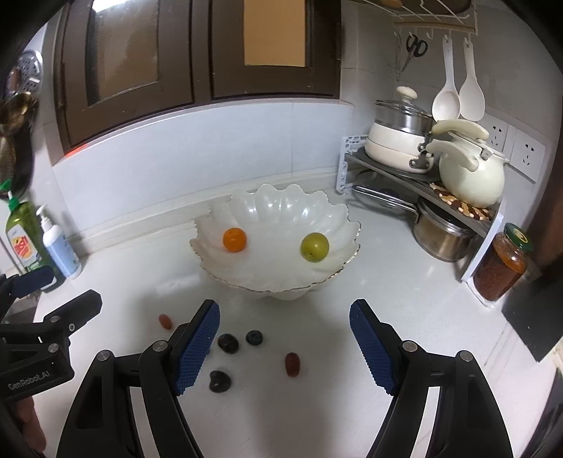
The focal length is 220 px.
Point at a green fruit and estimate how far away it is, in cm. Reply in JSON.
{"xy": [314, 247], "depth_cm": 35.8}
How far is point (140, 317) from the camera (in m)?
0.281
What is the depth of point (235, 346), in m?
0.246
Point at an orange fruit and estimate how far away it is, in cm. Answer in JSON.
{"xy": [234, 240], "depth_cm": 37.4}
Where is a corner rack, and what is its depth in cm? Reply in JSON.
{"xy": [415, 183], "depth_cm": 36.6}
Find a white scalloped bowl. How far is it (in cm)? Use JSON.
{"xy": [337, 211], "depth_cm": 40.7}
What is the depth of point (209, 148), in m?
0.416
